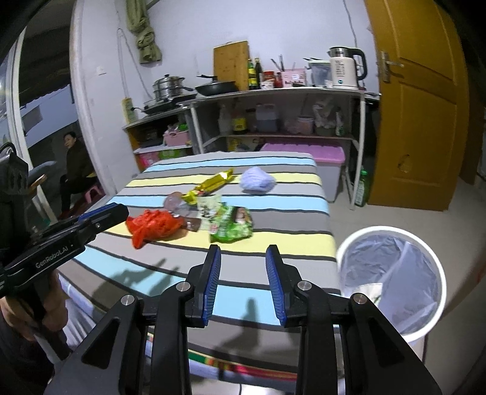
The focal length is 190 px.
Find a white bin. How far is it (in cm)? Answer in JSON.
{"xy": [392, 273], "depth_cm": 29.4}
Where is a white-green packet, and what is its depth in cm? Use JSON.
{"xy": [208, 208], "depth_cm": 35.2}
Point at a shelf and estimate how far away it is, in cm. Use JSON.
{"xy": [273, 91], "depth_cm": 85.0}
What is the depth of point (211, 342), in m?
0.154
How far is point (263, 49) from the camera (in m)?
1.036
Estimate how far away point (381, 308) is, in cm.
29.1
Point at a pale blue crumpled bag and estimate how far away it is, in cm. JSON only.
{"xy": [258, 179], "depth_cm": 36.4}
